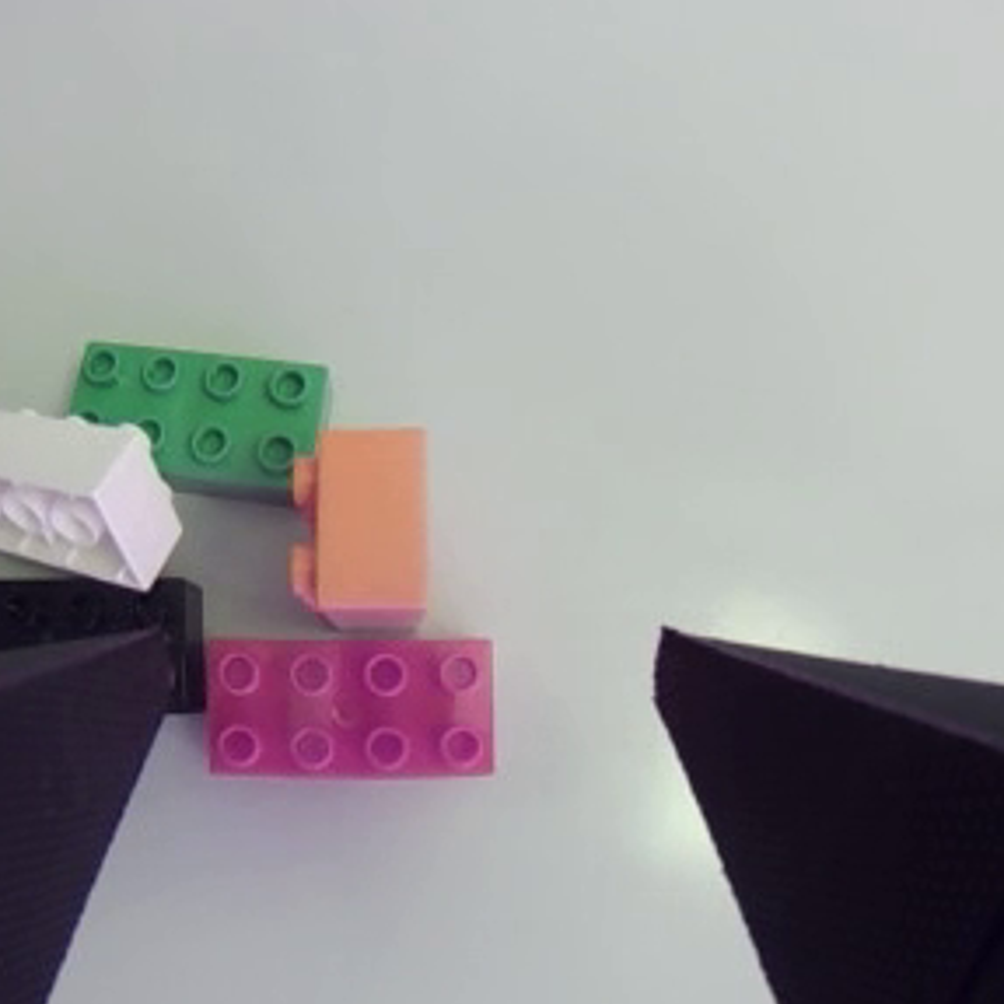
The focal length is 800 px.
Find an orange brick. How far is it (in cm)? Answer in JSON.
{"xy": [358, 484], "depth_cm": 13.5}
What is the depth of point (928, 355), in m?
0.219
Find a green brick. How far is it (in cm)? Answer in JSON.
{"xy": [225, 411], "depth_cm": 18.3}
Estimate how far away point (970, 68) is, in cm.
26.5
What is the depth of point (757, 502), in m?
0.203
